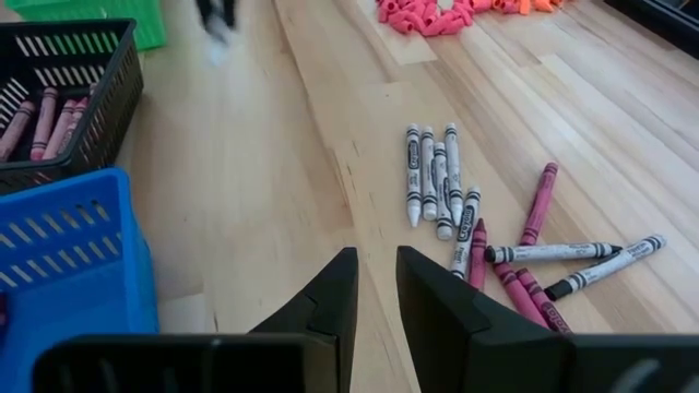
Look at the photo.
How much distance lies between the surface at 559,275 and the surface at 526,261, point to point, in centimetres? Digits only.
2.2
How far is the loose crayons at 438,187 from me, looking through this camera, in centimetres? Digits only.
23.5
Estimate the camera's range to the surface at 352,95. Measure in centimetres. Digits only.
30.3
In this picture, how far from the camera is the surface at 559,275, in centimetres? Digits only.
20.3
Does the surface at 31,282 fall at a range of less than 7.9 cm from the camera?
nope
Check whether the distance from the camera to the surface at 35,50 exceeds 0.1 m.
yep
